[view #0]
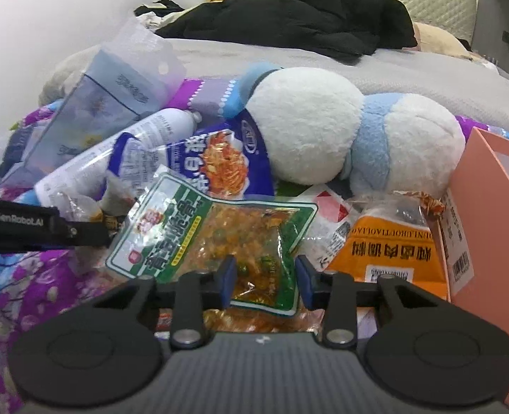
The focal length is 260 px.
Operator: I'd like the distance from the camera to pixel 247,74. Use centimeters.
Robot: 29.0 cm
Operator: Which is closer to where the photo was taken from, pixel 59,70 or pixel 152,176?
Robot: Pixel 152,176
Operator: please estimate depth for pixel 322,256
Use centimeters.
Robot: 20.0 cm
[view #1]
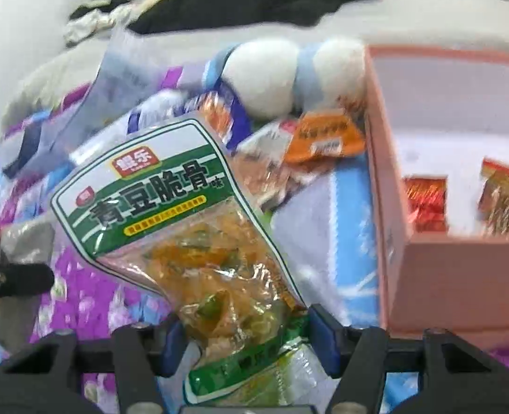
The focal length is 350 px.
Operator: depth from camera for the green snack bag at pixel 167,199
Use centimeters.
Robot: 13.7 cm
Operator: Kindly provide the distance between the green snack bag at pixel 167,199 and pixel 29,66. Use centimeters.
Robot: 167.6 cm
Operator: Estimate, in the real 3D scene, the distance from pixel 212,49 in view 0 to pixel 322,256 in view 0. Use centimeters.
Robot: 44.8 cm
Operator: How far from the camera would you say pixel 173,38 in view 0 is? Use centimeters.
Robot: 51.6 cm
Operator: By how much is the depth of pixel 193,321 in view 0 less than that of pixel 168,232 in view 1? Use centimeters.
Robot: 7.0 cm
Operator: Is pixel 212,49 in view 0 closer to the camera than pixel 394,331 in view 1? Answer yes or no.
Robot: No
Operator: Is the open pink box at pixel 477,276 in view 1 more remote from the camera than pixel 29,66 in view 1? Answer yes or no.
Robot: No
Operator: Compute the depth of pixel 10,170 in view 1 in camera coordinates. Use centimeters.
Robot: 45.2 cm
